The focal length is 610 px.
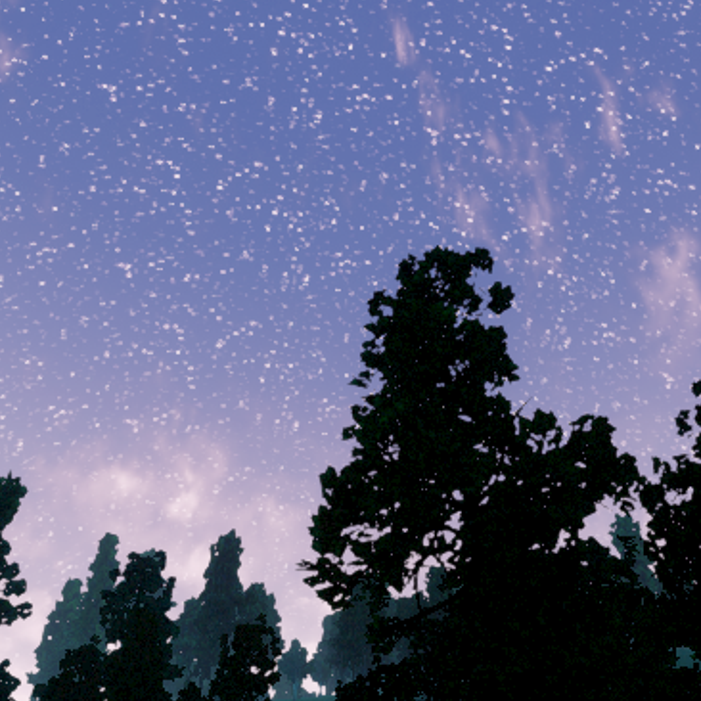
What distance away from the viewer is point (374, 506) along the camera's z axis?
113 ft

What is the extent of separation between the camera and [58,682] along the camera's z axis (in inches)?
2584

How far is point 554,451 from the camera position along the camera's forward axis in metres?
33.3

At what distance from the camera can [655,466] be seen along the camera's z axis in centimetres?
2743

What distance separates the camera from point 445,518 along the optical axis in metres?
36.0

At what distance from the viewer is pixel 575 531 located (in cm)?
2660
